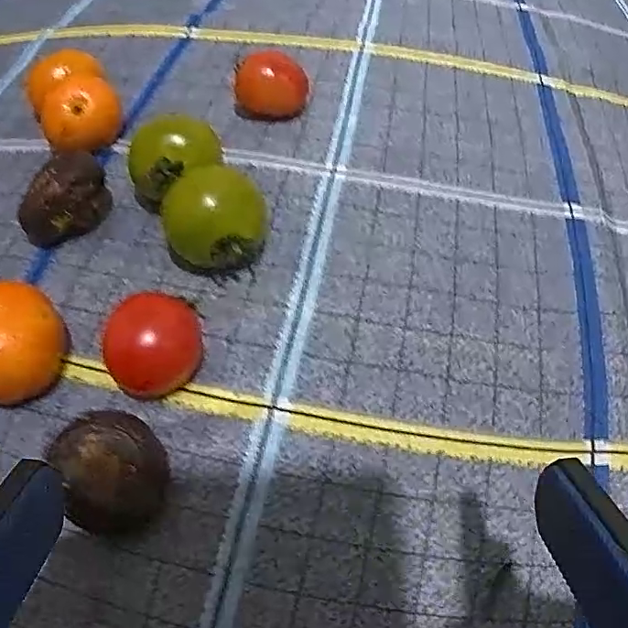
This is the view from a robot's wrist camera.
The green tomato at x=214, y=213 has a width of 0.04 metres.
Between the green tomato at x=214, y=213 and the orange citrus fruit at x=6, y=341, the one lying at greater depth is the green tomato.
